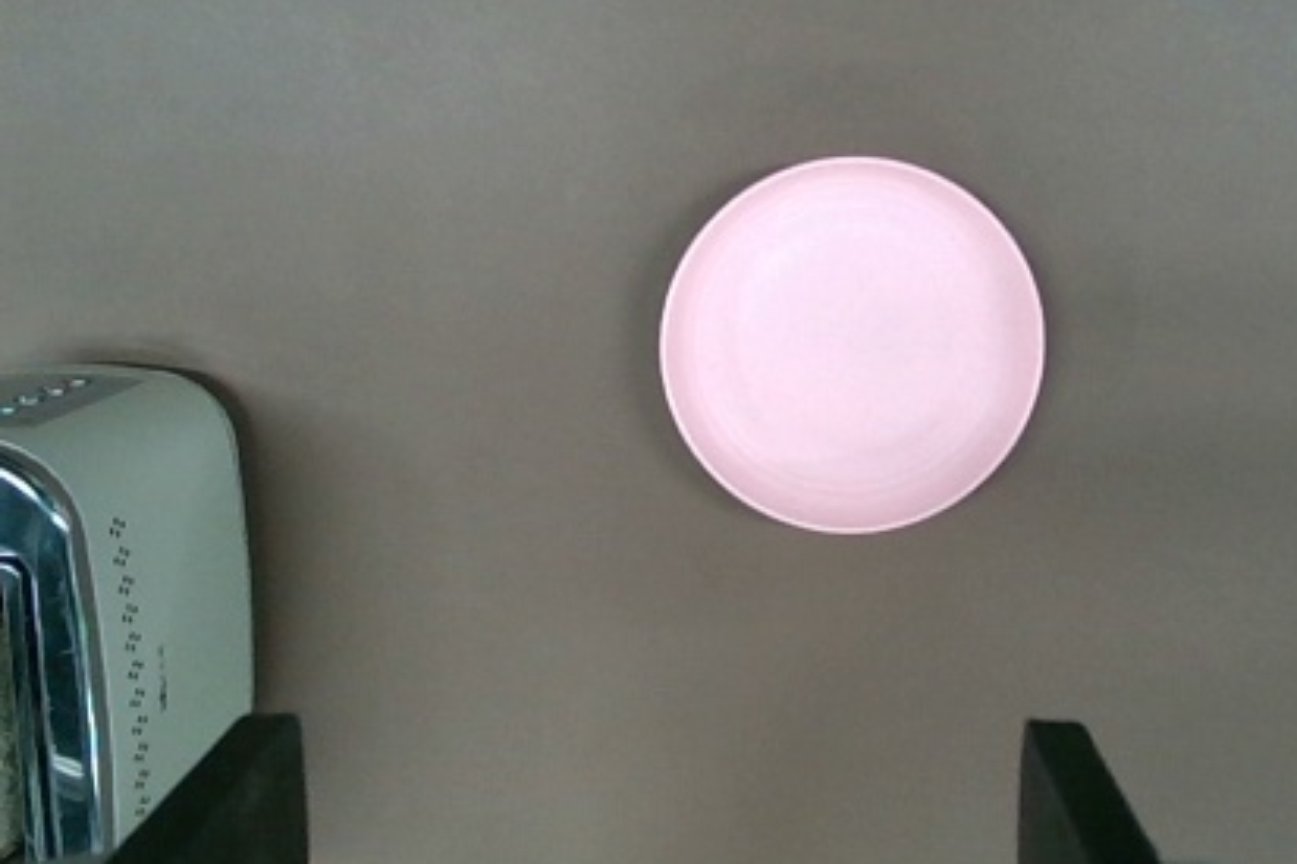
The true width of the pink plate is 203 mm.
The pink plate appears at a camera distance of 655 mm.
